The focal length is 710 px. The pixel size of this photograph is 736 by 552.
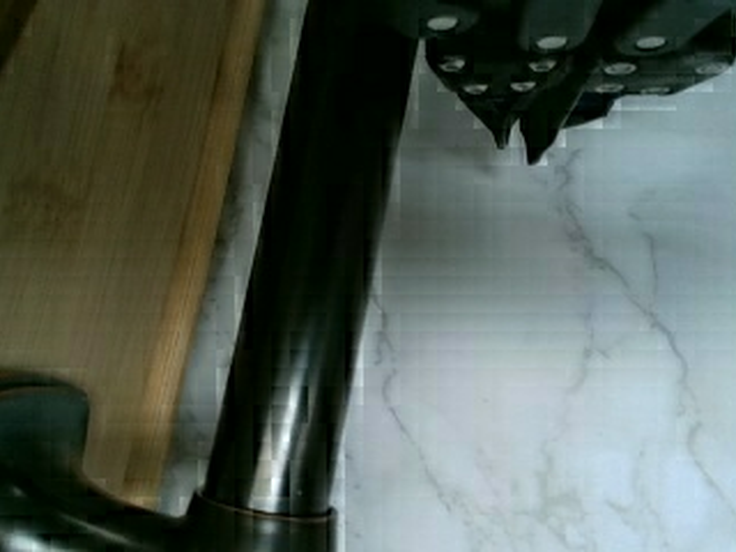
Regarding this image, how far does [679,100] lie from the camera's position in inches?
7.83

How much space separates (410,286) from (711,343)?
0.269 feet

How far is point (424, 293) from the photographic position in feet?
0.65

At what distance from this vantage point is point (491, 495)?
188mm

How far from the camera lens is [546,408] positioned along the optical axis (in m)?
0.19

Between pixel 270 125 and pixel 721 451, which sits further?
pixel 270 125

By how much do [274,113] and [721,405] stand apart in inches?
5.80

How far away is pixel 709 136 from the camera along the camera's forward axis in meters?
0.20

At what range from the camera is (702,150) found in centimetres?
19.7

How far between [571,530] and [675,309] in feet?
0.21

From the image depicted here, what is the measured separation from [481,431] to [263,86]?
0.383 feet

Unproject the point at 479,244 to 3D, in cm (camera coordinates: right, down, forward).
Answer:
(3.1, -0.9, 19.8)

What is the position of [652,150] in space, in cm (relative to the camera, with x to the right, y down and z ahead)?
(8.0, -3.5, 19.8)

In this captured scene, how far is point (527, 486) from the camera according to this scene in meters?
0.19

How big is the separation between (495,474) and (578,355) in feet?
0.13

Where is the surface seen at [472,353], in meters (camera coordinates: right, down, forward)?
(0.029, 0.021, 0.194)

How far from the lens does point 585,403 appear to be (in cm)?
19.0

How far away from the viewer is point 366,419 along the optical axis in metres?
0.19
